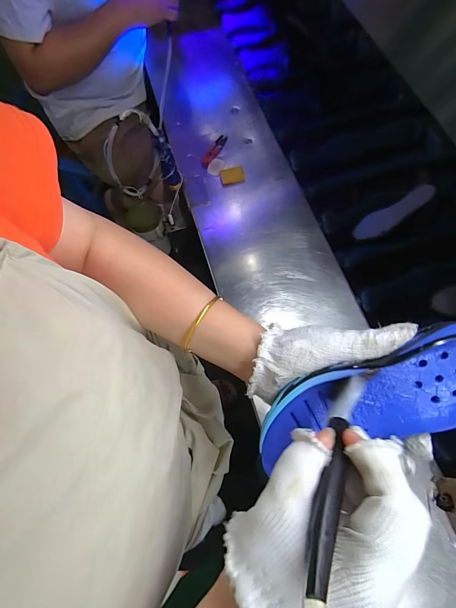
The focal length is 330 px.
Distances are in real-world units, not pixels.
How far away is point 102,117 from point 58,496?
39.42 inches

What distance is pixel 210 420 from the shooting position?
386mm

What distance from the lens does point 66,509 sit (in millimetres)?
149

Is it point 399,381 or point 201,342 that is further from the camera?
point 201,342

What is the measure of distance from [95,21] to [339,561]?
969 millimetres

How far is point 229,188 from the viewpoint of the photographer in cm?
71.6

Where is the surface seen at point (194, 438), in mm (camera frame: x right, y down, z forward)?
(-38, 151, 371)

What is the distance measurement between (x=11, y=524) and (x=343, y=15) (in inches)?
49.94

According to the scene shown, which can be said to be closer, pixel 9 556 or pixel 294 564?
pixel 9 556

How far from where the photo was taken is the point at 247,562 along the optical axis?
6.79 inches

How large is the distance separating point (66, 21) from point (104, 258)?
75.1 cm

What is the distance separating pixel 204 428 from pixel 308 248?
41.1 centimetres

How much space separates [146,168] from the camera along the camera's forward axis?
3.118ft

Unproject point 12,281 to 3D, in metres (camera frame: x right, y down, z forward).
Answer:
(-0.106, -0.011, 0.161)

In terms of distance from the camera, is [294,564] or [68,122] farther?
[68,122]

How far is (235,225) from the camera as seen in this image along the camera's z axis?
687mm

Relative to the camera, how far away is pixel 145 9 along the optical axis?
2.297ft

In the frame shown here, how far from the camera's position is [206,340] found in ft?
0.97

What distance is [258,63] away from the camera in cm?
91.4

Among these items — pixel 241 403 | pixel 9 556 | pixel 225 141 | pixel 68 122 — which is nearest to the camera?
pixel 9 556

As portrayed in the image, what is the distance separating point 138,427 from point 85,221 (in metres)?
0.18

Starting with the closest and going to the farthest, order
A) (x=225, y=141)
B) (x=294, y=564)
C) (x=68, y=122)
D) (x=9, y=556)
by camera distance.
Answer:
1. (x=9, y=556)
2. (x=294, y=564)
3. (x=225, y=141)
4. (x=68, y=122)

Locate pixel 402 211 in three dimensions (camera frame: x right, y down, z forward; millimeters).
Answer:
(355, -188, 669)
